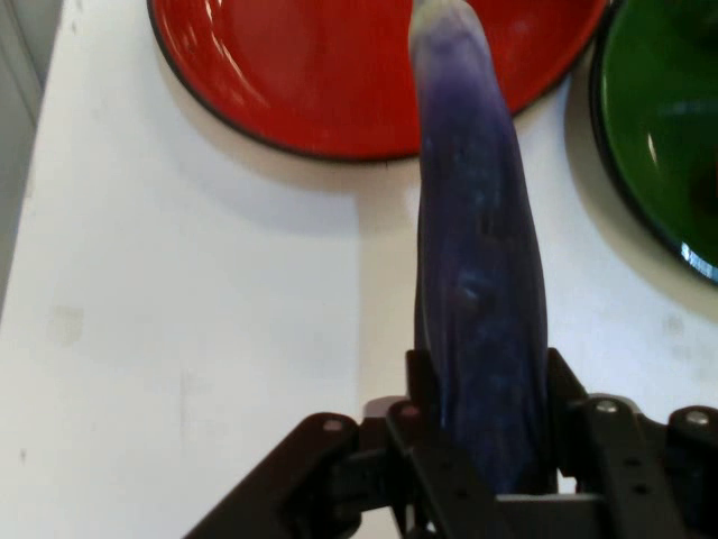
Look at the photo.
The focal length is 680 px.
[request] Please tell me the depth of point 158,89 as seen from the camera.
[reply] Around 38.6 centimetres
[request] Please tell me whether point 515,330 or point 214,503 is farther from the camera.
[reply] Point 214,503
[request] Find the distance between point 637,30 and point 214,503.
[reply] Around 30.8 centimetres
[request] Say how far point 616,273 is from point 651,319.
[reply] Around 2.6 centimetres
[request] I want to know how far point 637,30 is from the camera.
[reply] Around 33.4 centimetres
